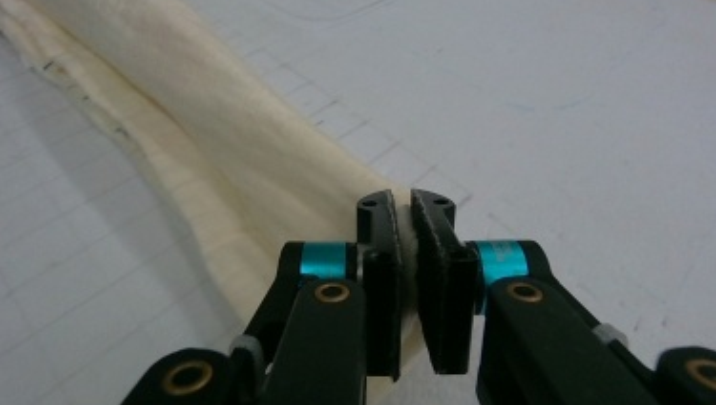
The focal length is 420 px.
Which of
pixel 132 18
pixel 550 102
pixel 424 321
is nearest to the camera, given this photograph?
pixel 424 321

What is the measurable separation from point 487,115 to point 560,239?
71 mm

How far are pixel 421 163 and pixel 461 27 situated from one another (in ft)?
0.380

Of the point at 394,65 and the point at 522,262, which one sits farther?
the point at 394,65

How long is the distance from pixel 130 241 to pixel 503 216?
13.7 centimetres

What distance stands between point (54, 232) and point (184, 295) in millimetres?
57

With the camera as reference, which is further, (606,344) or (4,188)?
(4,188)

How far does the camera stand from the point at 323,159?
0.128 m

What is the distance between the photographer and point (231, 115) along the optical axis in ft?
0.457

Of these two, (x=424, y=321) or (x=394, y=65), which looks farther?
(x=394, y=65)

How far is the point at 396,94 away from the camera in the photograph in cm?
20.4

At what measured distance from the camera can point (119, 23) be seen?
0.183 metres

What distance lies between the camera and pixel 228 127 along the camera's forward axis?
139mm

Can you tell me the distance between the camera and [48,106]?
0.189m

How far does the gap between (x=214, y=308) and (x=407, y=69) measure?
15.2 centimetres

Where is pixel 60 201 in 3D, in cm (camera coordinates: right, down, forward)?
(-11.2, 0.0, 15.5)

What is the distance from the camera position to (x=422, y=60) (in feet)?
0.733

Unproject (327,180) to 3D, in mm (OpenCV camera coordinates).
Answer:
(-9, -7, 128)

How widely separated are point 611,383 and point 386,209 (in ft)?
0.185

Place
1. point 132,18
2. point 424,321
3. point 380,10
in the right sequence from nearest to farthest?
point 424,321 → point 132,18 → point 380,10

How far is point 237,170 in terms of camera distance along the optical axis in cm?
14.0

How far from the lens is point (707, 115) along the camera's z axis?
0.205 meters

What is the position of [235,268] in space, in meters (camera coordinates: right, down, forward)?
(-0.038, 0.020, 0.127)
